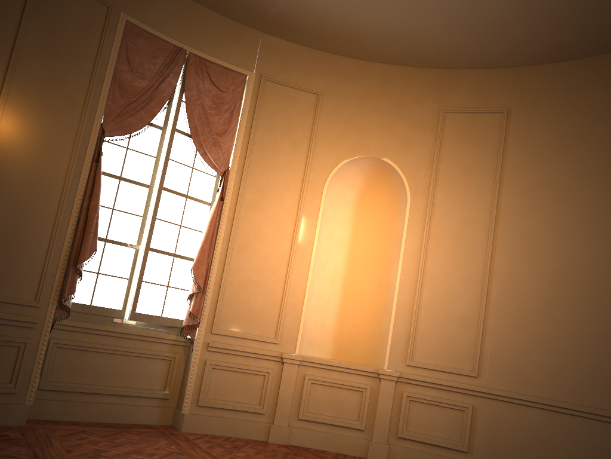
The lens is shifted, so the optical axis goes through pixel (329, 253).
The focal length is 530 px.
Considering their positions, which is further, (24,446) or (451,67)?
(451,67)

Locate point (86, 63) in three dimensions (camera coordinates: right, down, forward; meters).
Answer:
(-2.17, -1.69, 4.72)

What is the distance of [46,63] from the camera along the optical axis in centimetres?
444

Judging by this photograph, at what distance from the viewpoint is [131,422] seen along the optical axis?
5094mm

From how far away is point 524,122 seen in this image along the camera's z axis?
5504 mm

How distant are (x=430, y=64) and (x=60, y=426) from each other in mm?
5152

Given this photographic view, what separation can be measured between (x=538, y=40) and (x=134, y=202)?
427 cm

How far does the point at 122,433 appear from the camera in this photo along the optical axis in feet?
15.3

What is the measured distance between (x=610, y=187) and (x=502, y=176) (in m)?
1.02

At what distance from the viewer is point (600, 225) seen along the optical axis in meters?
4.86

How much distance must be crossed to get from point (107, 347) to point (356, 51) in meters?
4.04

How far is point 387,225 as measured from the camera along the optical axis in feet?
19.9

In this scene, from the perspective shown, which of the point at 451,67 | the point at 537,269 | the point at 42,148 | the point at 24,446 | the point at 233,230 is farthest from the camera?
the point at 451,67

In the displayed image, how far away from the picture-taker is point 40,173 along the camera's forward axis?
4441 millimetres

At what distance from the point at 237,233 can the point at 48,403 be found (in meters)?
2.32

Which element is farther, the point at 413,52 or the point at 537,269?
the point at 413,52

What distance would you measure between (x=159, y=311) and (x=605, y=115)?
4734 millimetres

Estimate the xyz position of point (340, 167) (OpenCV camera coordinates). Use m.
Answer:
(0.12, -0.95, 5.86)

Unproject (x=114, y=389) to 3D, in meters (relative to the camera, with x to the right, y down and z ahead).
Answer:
(-2.05, 1.29, 5.03)

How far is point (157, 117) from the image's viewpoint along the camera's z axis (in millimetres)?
5199

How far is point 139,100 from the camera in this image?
4.99 m

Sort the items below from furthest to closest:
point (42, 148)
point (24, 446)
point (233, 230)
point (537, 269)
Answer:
point (233, 230), point (537, 269), point (42, 148), point (24, 446)

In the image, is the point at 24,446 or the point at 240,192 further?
the point at 240,192
